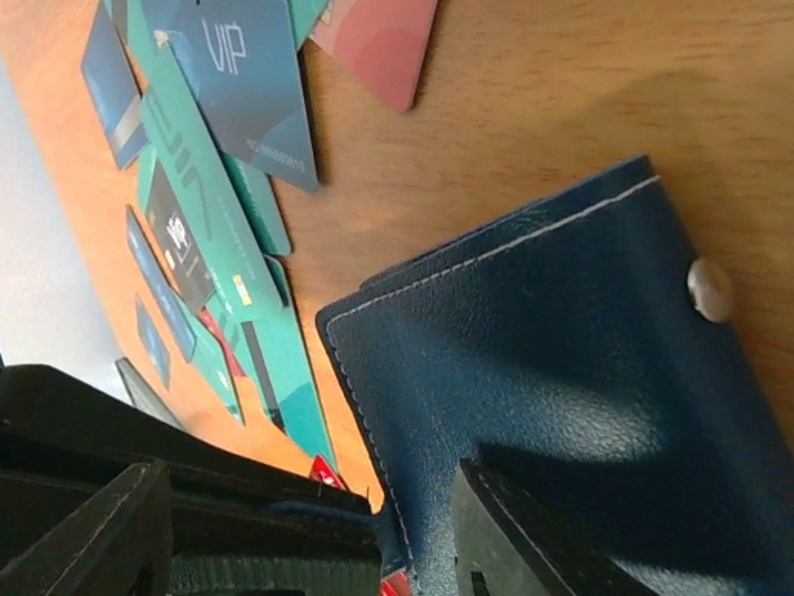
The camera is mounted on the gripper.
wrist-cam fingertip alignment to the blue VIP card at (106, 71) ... 87 mm left and 41 mm up
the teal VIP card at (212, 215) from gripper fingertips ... 118 mm
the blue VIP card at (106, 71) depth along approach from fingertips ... 194 mm
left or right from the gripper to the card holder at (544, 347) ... right
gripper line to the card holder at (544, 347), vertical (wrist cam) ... 32 mm up
